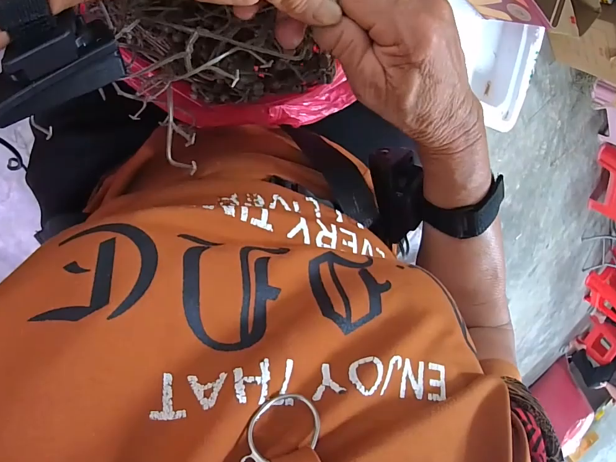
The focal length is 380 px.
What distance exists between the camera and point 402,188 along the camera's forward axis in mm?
263

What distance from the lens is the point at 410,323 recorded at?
17.6 centimetres

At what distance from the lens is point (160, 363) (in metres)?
0.12

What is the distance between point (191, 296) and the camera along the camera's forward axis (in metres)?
0.14

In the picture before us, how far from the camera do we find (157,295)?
0.13 m

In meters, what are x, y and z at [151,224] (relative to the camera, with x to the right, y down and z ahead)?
(-0.069, -0.003, 0.158)

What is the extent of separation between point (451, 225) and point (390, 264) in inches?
2.91

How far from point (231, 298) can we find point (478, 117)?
181 millimetres

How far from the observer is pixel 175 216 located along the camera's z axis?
16.9 centimetres

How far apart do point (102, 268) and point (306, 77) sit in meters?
0.19

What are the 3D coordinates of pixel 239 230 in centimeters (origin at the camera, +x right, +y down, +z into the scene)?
(-3.4, 0.0, 18.8)

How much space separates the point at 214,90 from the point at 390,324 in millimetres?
199

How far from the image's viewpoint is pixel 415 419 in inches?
5.53

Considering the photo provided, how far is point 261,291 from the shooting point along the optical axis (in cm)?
16.5

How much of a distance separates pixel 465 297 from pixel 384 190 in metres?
0.10

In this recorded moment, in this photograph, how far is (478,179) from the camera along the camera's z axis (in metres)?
0.23

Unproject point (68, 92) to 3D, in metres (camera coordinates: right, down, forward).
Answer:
(-0.106, -0.063, 0.139)
